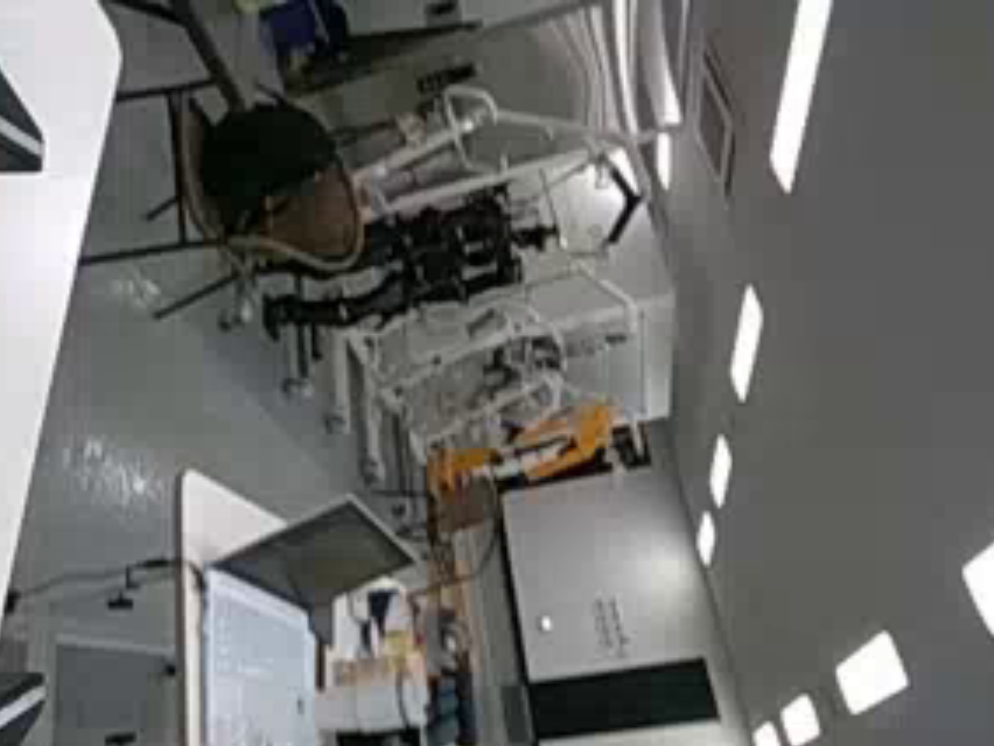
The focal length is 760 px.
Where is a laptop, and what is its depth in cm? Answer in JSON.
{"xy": [274, 586], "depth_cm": 121.3}
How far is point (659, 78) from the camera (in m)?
5.88
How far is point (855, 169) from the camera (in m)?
3.37
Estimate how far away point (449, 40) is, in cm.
437.7
